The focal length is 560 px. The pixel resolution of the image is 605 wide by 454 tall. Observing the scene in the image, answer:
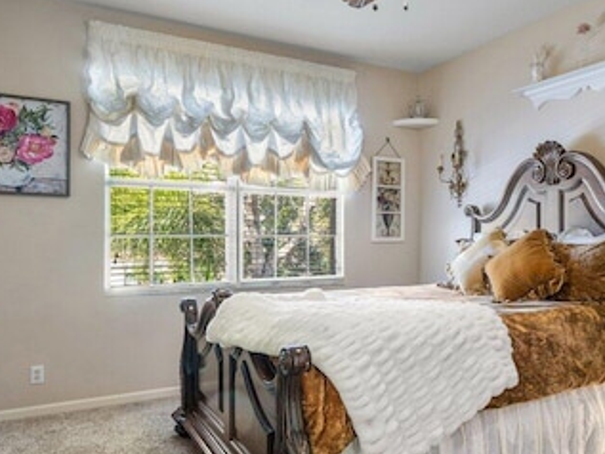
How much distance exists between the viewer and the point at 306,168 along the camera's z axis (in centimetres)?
454

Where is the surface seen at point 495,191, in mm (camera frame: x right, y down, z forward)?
(1498, -274, 4118)

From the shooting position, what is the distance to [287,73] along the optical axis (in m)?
4.44

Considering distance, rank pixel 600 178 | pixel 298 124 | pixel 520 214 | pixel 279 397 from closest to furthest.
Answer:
pixel 279 397 < pixel 600 178 < pixel 520 214 < pixel 298 124

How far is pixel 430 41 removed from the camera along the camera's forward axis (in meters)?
4.22

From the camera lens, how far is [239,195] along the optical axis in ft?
14.6

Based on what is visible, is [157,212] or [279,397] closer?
[279,397]

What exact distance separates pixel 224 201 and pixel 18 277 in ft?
4.62

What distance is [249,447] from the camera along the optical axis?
2263 mm

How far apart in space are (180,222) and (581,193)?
2811 millimetres

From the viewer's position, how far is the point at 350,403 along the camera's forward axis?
1.83 meters

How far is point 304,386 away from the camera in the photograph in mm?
1831

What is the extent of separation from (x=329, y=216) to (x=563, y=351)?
2.71 meters

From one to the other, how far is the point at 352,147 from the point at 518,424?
2.90m

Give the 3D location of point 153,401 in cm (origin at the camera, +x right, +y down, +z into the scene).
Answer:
(-99, 121, 402)

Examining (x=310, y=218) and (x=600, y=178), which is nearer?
(x=600, y=178)

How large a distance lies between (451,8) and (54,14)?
255 centimetres

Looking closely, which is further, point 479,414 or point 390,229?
point 390,229

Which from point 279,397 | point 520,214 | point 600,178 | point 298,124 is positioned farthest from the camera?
point 298,124

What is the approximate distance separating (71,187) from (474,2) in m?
2.89

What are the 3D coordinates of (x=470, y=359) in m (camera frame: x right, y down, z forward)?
(0.66, 0.52, 2.08)

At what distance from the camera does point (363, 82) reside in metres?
4.80

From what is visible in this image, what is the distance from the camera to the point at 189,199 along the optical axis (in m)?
4.33
